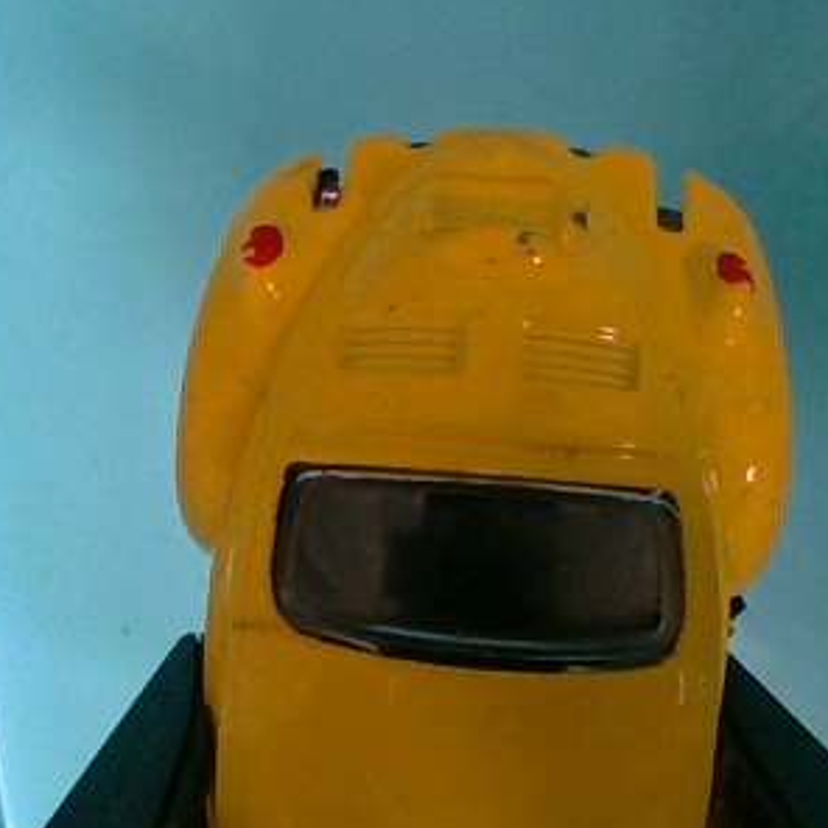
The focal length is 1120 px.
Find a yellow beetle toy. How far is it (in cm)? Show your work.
Location: (474, 560)
Edge pixels: (211, 595), (737, 595)
Size in pixels = 737 - 211 = 526 px
True size ~ 3.7 cm
Distance from the camera = focal length * true size / size in pixels = 1120 * 3.7 / 526 = 7.9 cm
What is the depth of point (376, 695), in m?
0.074
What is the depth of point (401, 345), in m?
0.077
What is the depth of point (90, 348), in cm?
18.3
